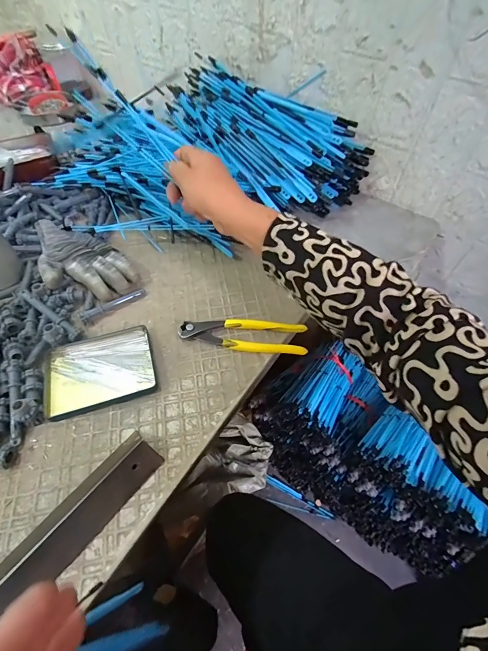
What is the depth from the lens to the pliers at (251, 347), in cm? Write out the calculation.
Edge pixels: (179, 336), (305, 348)
Real span across the view ≈ 16.9 cm
Apparent span = √((305 − 179)² + (348 − 336)²) = 127 px
Focal length ≈ 330 px
Distance from the camera = focal length × real span / apparent span = 330 × 16.9 / 127 = 43.9 cm
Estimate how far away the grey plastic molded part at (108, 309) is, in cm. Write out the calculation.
Edge pixels: (81, 320), (146, 292)
Real span across the view ≈ 10.1 cm
Apparent span = √((146 − 81)² + (320 − 292)²) = 71 px
Distance from the camera = focal length × real span / apparent span = 330 × 10.1 / 71 = 46.9 cm
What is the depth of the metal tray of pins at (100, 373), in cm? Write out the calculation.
Edge pixels: (44, 387), (153, 359)
Real span across the view ≈ 14.1 cm
Apparent span = √((153 − 44)² + (387 − 359)²) = 113 px
Distance from the camera = focal length × real span / apparent span = 330 × 14.1 / 113 = 41.2 cm
